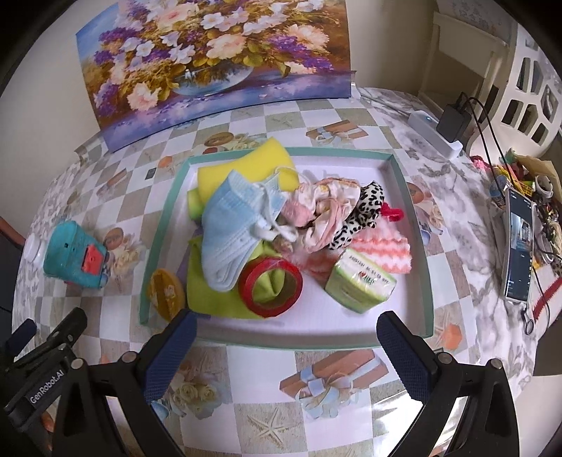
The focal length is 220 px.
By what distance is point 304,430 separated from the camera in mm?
152

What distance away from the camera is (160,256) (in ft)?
0.75

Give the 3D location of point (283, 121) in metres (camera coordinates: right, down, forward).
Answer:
(-0.001, -0.223, 0.336)

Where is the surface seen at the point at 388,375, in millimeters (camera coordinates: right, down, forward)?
(103, 127, 168)

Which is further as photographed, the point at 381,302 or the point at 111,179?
the point at 111,179

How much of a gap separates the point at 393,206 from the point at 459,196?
0.462 feet

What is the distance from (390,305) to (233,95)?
450 millimetres

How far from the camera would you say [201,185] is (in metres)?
0.21

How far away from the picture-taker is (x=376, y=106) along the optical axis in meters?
0.35

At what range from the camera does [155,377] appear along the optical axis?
6.0 cm

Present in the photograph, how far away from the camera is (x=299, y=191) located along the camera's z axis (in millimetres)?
174

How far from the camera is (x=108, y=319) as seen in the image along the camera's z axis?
210 millimetres

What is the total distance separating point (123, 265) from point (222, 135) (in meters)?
0.27

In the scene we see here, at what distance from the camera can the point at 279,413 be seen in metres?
0.16

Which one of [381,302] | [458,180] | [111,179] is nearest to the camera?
[381,302]

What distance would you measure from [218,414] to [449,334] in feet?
0.86

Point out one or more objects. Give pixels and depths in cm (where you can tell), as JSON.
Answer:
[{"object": "yellow sponge", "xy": [242, 165], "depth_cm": 21.5}, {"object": "flower painting", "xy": [214, 60]}, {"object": "teal-rimmed white tray", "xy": [411, 225], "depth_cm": 21.4}, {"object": "red tape roll", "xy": [270, 287], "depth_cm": 18.5}, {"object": "green tissue pack", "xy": [360, 287], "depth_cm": 14.6}, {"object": "phone", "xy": [518, 246]}]

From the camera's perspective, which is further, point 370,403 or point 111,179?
point 111,179
